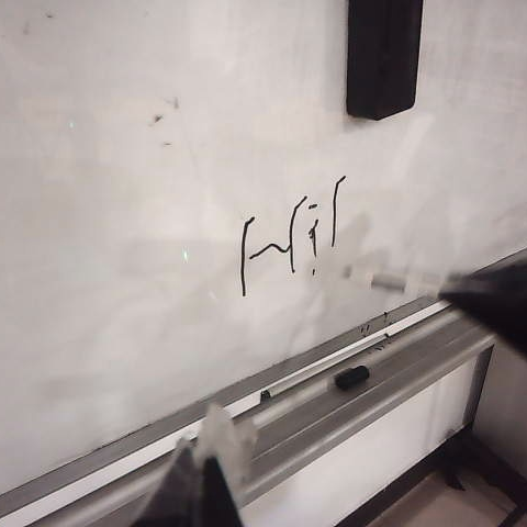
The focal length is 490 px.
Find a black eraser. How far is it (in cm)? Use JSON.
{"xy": [384, 56], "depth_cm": 34.7}
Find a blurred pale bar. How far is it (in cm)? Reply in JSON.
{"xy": [390, 281], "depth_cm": 41.6}
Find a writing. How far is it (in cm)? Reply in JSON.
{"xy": [290, 242], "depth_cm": 39.9}
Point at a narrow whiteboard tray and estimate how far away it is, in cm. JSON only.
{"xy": [366, 396], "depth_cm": 46.9}
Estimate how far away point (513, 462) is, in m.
1.504
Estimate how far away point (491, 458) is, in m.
1.554
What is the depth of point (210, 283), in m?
0.363
